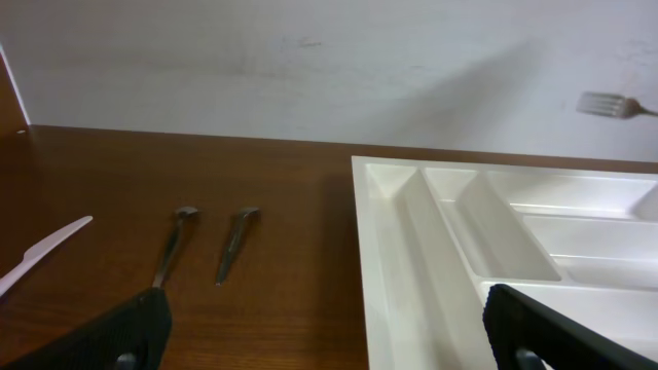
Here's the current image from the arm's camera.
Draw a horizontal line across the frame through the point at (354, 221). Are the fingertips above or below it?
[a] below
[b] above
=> [a] below
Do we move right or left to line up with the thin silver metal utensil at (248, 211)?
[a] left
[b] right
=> [a] left
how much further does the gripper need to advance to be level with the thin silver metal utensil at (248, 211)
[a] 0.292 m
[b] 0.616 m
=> [a] 0.292 m
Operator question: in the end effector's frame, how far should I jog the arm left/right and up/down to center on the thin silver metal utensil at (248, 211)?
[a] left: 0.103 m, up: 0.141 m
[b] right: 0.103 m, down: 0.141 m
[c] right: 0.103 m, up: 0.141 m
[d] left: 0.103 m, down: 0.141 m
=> [d] left: 0.103 m, down: 0.141 m
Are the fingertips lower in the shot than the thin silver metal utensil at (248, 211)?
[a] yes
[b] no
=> [a] yes
